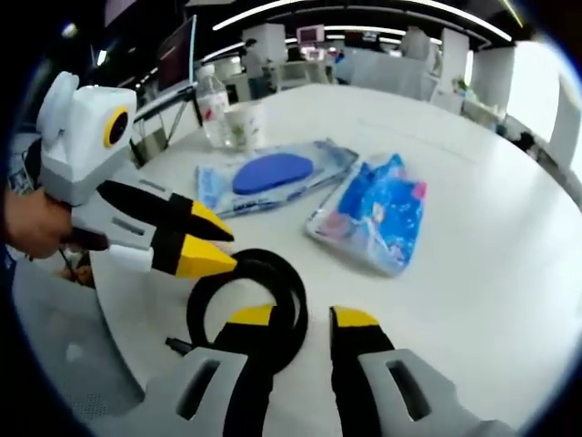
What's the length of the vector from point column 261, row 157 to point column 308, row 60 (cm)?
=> 338.5 cm.
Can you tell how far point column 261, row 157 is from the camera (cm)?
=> 27.6 cm.
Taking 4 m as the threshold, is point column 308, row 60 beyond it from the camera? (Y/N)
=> N.
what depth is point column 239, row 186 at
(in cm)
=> 23.5 cm.
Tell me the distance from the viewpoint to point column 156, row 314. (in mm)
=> 134 mm.
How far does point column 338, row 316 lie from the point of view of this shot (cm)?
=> 9.5 cm.
